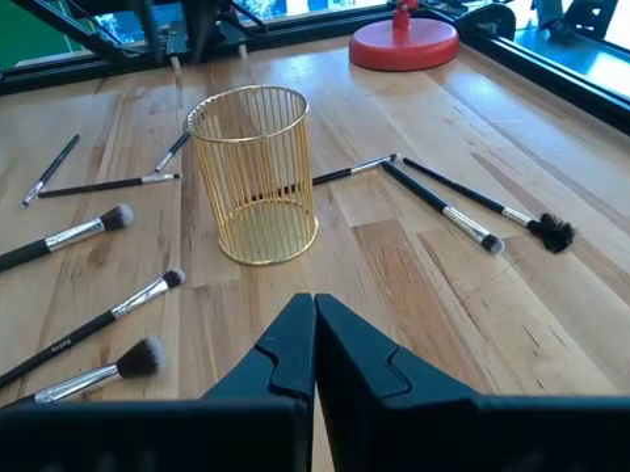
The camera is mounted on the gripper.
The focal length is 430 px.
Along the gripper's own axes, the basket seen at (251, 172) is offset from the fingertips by 2.7 centimeters left, 0.0 centimeters up and 16.9 centimeters forward.
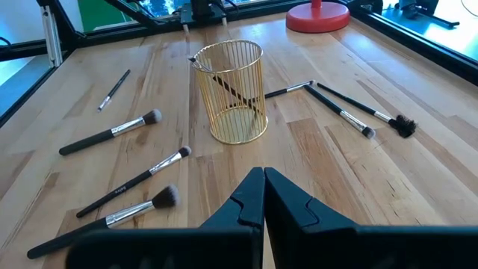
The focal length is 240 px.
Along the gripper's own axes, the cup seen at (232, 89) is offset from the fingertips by 2.2 centimeters left, 1.0 centimeters up and 17.1 centimeters forward.
